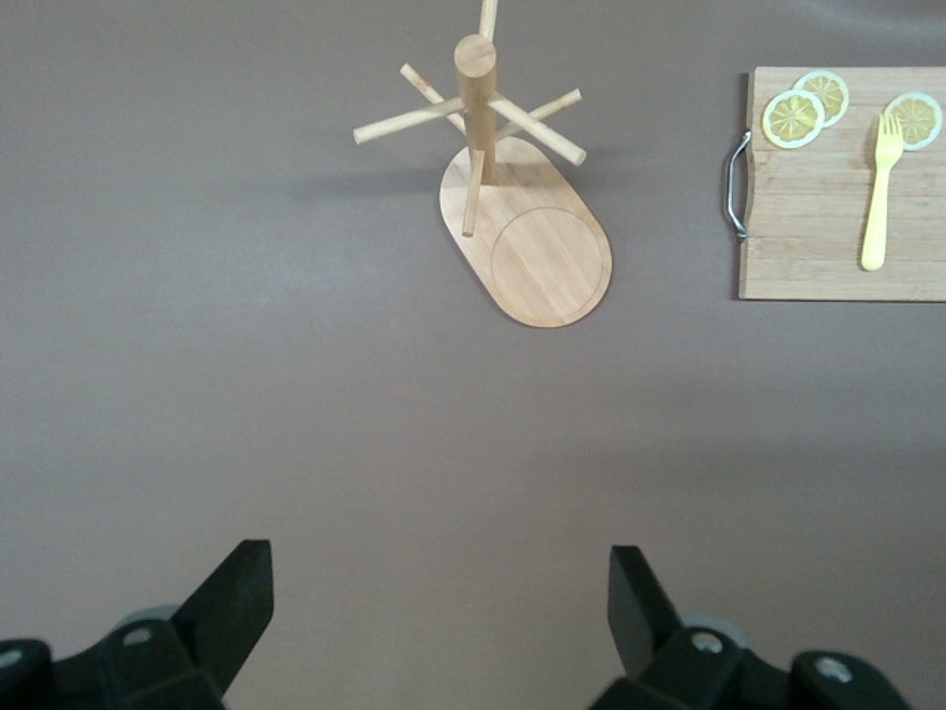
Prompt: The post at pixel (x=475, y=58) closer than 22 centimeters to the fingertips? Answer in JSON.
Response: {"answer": false}

